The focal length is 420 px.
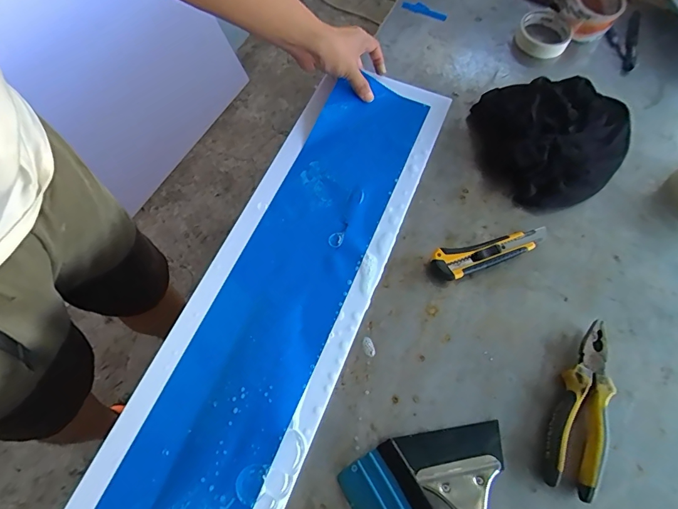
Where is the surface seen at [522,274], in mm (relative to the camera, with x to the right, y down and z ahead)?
(237, 26, 537)

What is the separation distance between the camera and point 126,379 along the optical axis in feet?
3.935

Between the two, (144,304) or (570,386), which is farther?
(144,304)

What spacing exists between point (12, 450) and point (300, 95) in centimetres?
151.6

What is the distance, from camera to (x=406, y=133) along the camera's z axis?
61.2cm

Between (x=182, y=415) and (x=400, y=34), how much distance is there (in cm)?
65.4

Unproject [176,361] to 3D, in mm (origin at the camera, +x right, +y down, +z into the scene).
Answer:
(-187, 123, 479)

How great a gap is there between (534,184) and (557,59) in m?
0.272

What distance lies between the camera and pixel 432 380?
0.480 metres

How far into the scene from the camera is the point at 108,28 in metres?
1.416

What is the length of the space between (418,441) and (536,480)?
0.128 meters

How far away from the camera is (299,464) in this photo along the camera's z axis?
436mm

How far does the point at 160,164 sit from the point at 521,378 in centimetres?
136.4

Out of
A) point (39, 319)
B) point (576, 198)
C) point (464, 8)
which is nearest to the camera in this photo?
point (39, 319)

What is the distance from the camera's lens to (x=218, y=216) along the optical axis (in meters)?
1.396

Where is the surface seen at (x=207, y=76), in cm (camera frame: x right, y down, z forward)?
(-48.0, -64.7, 151.4)

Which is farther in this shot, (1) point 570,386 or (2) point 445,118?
(2) point 445,118

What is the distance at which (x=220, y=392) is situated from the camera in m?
0.459

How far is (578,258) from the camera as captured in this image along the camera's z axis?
0.551 meters

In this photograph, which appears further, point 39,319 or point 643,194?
point 643,194

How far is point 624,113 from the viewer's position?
0.618 metres

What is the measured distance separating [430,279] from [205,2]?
1.331ft

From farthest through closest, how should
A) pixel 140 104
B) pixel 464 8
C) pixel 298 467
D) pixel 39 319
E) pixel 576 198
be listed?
1. pixel 140 104
2. pixel 464 8
3. pixel 576 198
4. pixel 39 319
5. pixel 298 467
